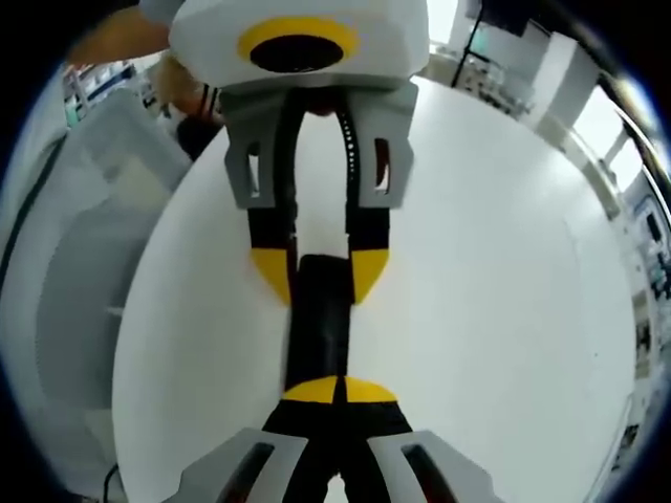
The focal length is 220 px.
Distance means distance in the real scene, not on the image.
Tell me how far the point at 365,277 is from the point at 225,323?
0.106 meters

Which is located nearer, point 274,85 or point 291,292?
point 274,85

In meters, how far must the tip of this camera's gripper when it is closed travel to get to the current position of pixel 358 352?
0.018

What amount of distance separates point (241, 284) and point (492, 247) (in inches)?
9.29

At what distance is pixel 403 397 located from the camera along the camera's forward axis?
0.133 metres

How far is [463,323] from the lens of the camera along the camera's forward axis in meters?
0.156

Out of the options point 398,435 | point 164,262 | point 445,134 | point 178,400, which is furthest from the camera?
point 445,134

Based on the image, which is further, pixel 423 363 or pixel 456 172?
pixel 456 172

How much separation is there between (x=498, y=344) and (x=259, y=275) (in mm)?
211

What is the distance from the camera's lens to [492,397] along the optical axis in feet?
0.429

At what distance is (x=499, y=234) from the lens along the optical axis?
196 millimetres

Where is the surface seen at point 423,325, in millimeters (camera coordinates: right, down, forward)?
(65, 43, 154)

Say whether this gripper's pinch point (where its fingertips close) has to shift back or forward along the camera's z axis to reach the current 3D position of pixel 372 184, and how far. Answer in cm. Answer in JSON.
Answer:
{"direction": "back", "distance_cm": 2.9}

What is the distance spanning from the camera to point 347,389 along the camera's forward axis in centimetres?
8.9

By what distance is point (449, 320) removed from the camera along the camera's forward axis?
15.7 centimetres

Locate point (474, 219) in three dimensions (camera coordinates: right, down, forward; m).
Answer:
(0.146, -0.052, 0.200)

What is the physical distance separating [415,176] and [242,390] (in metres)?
0.254

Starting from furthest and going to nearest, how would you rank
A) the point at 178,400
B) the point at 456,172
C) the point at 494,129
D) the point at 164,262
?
the point at 494,129 > the point at 456,172 > the point at 164,262 > the point at 178,400

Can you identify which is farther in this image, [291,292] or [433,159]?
[433,159]

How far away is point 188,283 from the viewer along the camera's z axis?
0.155 m

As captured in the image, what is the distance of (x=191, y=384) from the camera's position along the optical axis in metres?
0.124

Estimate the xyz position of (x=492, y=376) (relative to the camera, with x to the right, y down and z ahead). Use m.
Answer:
(0.132, 0.092, 0.138)

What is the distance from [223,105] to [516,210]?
1.064 feet

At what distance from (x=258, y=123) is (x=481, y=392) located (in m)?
0.234

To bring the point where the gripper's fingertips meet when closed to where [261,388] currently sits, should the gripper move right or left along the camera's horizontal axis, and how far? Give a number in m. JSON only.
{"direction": "left", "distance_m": 0.063}

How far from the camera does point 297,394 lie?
0.082m

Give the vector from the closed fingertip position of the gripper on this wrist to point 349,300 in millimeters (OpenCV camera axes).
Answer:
(-3, -34, 22)
